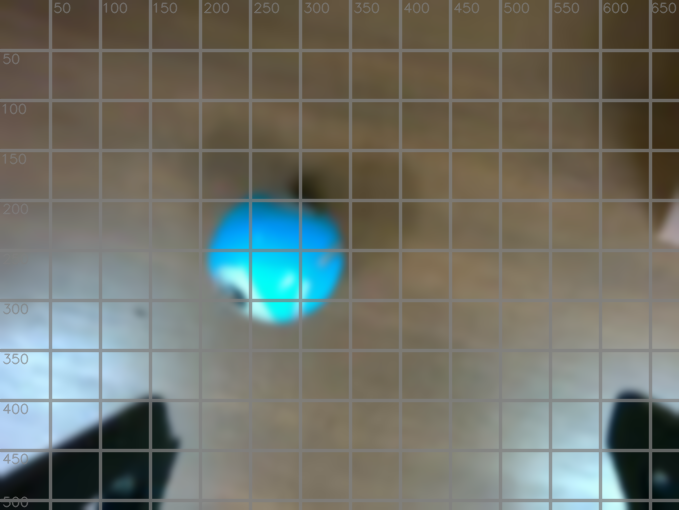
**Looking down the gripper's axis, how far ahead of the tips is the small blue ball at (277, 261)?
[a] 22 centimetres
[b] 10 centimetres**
[b]

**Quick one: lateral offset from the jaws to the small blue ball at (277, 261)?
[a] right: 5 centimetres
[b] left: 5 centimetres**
[b]

